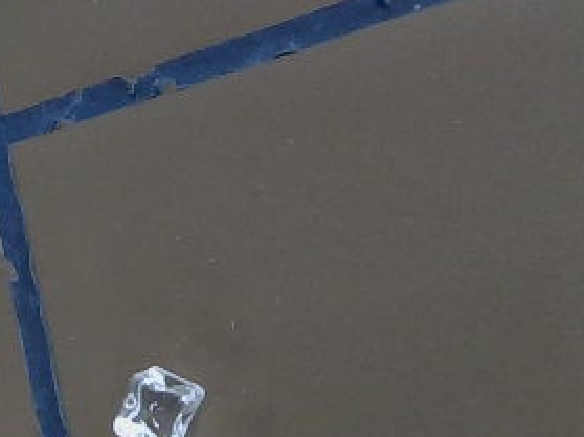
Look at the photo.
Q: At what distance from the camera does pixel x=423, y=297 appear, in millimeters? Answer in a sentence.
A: The distance from the camera to pixel x=423, y=297 is 275 millimeters.
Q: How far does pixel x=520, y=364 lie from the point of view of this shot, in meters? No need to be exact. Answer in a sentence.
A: In camera coordinates, pixel x=520, y=364 has a depth of 0.27 meters.
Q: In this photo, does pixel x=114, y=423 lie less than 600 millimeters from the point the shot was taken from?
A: yes
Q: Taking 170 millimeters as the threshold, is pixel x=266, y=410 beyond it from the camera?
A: yes
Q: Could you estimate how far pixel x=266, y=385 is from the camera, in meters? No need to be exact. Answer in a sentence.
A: Pixel x=266, y=385 sits 0.28 meters from the camera.
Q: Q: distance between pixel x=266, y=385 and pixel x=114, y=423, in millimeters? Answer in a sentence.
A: Measured in 3D, the distance from pixel x=266, y=385 to pixel x=114, y=423 is 49 millimeters.
